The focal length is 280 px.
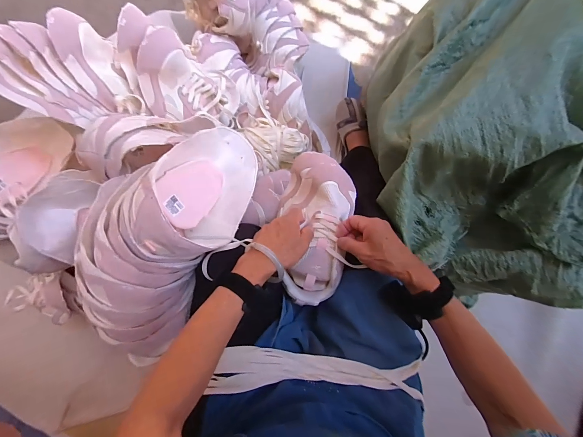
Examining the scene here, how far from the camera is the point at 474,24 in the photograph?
502 millimetres

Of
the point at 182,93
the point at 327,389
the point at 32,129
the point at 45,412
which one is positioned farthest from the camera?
the point at 45,412

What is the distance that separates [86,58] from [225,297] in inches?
17.27

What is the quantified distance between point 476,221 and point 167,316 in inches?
24.78

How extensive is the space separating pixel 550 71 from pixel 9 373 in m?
1.276

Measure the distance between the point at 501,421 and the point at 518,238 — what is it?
0.359m

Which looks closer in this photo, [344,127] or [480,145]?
[480,145]

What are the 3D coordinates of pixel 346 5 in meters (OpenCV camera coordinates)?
(0.187, -0.727, 0.954)

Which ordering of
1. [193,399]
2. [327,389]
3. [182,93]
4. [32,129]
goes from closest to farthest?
[193,399]
[327,389]
[182,93]
[32,129]

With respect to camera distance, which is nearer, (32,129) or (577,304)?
(577,304)

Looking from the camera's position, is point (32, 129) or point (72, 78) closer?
point (72, 78)

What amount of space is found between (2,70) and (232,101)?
1.305ft

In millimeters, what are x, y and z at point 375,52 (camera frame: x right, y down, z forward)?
(285, -566, 952)

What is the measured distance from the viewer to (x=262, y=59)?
0.752 m

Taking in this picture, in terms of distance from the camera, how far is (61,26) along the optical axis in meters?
0.407

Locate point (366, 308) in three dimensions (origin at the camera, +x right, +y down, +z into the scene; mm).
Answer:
(122, 146, 454)

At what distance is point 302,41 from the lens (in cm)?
75.0

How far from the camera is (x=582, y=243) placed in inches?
20.74

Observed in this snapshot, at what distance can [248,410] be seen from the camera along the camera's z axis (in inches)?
14.87

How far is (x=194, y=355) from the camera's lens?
0.295m

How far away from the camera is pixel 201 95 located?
0.546m

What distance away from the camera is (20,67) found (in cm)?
40.1

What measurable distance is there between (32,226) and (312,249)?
17.71 inches
